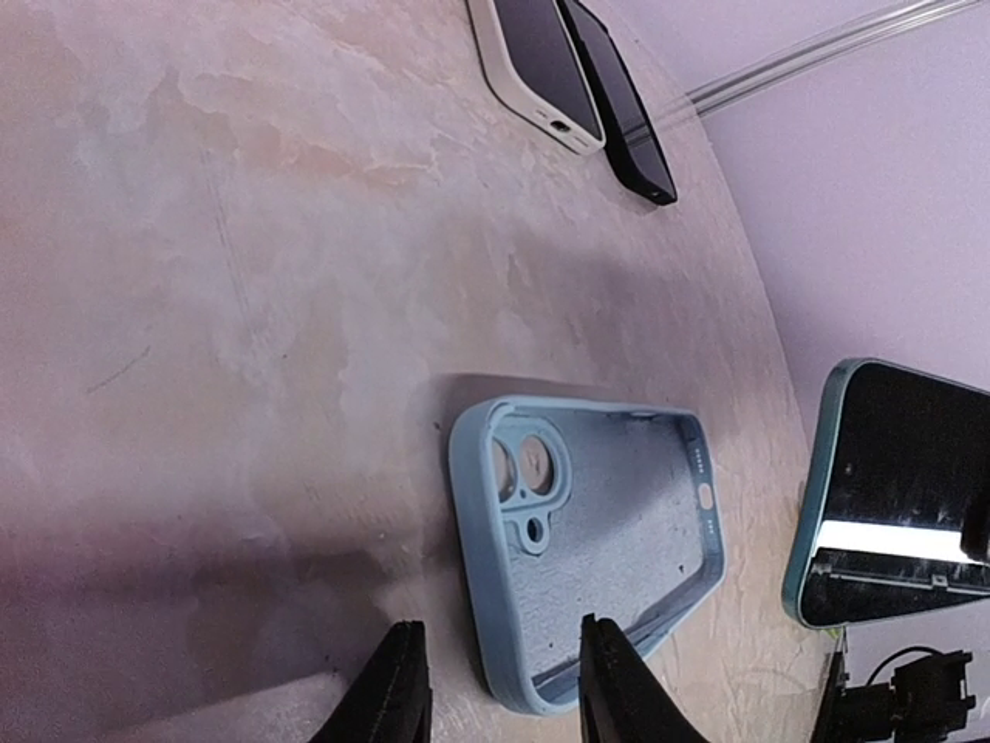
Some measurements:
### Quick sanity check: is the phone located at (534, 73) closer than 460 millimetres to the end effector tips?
Yep

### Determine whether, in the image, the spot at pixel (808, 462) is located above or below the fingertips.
Above

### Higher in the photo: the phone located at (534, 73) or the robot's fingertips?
The phone located at (534, 73)

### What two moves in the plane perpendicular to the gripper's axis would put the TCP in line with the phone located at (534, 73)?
15 millimetres to the right, then 108 millimetres up

